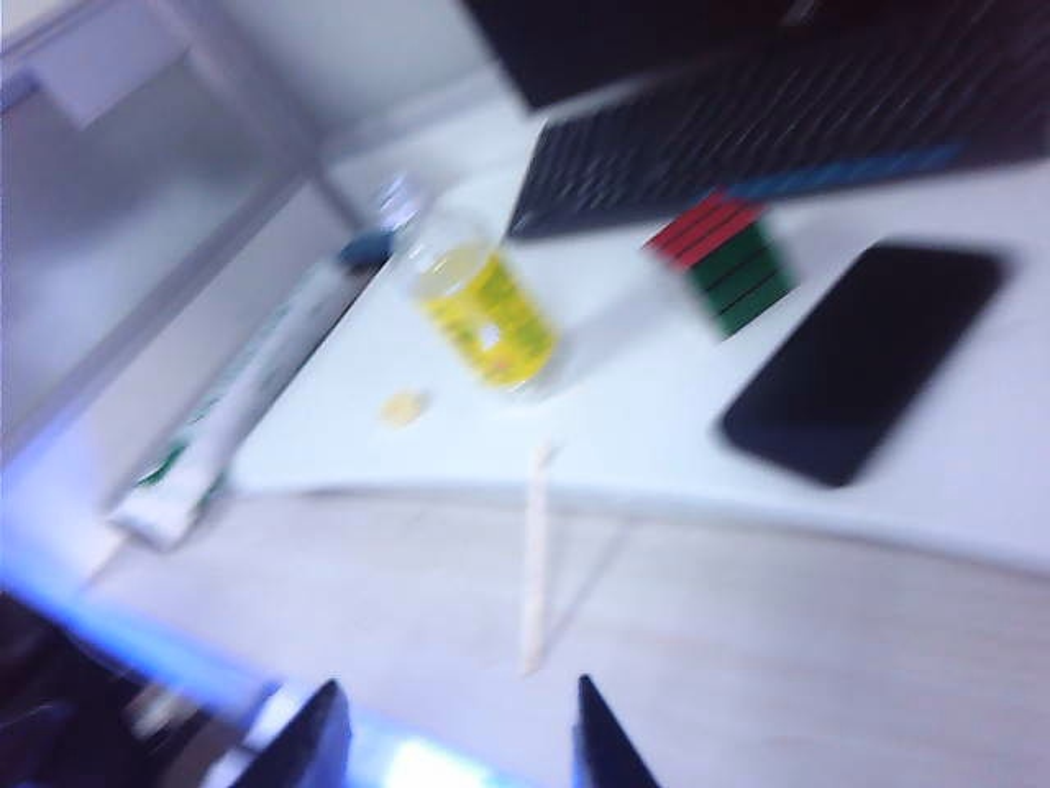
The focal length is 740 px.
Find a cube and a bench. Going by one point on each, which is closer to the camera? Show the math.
Cube: at (725, 265), depth ~ 43.6 cm
Bench: at (788, 659), depth ~ 36.6 cm
Compare the depths: 36.6 < 43.6
Answer: bench
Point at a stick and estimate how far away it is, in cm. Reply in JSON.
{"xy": [537, 560], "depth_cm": 50.1}
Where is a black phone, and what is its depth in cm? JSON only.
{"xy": [862, 363], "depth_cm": 37.5}
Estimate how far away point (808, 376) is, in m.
0.388
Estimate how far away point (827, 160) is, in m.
0.500
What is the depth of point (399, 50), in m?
0.857
